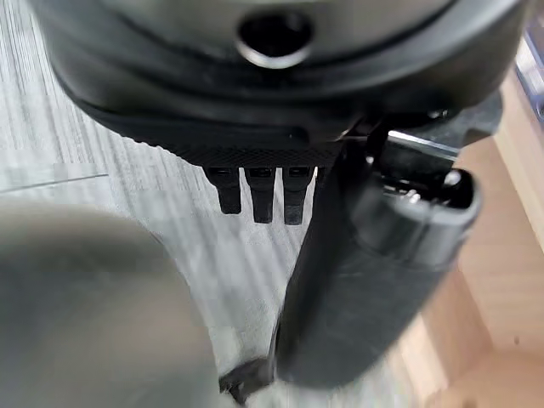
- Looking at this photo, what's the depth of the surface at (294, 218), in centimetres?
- 19.0 cm
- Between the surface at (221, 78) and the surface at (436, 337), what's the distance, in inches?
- 29.8 in
